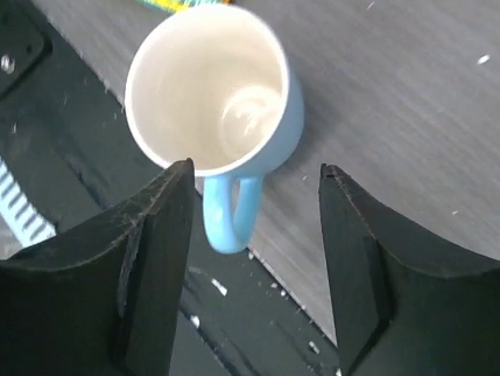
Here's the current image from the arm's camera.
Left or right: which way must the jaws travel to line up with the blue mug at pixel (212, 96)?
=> left
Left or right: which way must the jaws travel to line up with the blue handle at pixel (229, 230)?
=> left
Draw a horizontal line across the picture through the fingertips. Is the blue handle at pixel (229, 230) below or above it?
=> below
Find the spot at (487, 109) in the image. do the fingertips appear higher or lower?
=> lower
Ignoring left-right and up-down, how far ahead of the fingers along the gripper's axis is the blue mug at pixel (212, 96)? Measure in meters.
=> 0.120
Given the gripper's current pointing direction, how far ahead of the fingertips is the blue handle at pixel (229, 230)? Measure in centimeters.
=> 1.4
